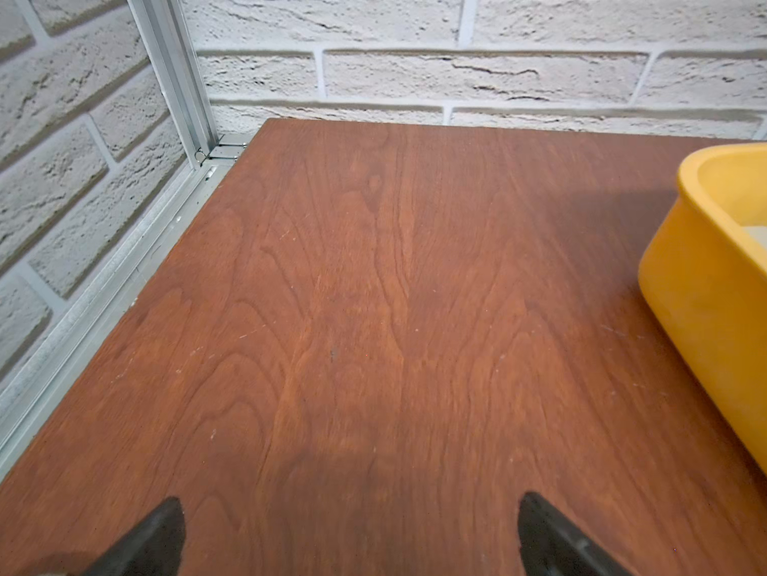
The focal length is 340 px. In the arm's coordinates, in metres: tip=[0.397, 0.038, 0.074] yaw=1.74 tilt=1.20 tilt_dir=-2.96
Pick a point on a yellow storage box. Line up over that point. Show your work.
Yellow storage box: at (757, 336)
Spot straight below the gripper: (364, 542)
Offset right in the picture ~ 0.173 m
Offset up in the picture ~ 0.062 m
Picture right, in the arm's axes = (cos(yaw), sin(yaw)) = (cos(1.74), sin(1.74)) = (-0.168, 0.986)
Picture up, in the arm's axes = (-sin(yaw), cos(yaw)) = (-0.986, -0.168)
Move = offset right * picture right + offset up * picture up = 0.173 * (-0.168, 0.986) + 0.062 * (-0.986, -0.168) = (-0.090, 0.160) m
New position = tip + move = (0.397, 0.038) + (-0.090, 0.160) = (0.307, 0.198) m
Distance to move = sqrt((-0.090)**2 + 0.160**2) = 0.184 m
Already lined up (within 0.02 m)? 0.184 >= 0.02, so no
